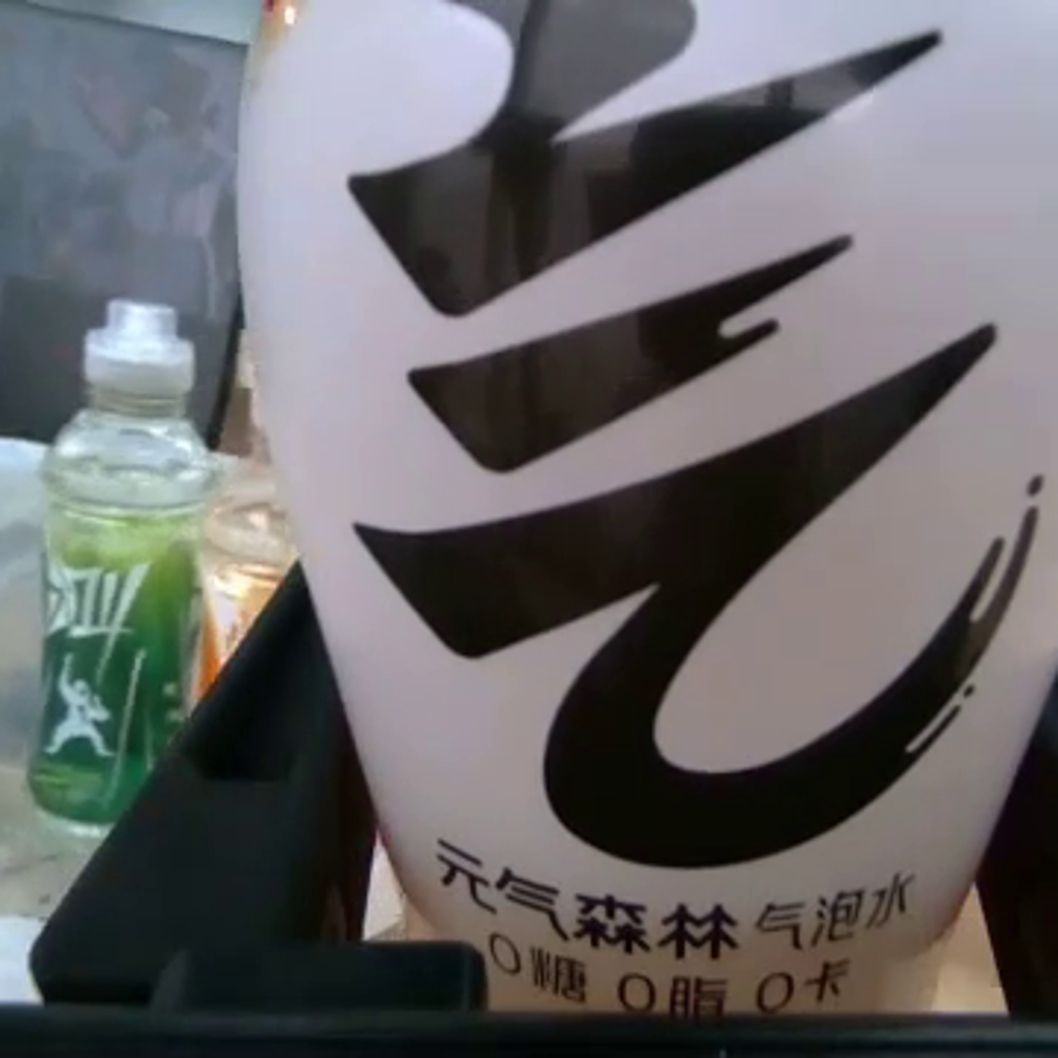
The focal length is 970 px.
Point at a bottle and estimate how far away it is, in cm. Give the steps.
Position in the image: (130, 471)
Opposite edges: (89, 828), (148, 306)
Span in pixels = sqrt((148 - 89)**2 + (828 - 306)**2) = 525 px
True span ~ 22.3 cm
Distance from the camera = focal length * true span / span in pixels = 970 * 22.3 / 525 = 41.2 cm
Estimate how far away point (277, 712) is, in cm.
9.0
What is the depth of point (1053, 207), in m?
0.054
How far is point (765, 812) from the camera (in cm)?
7.1
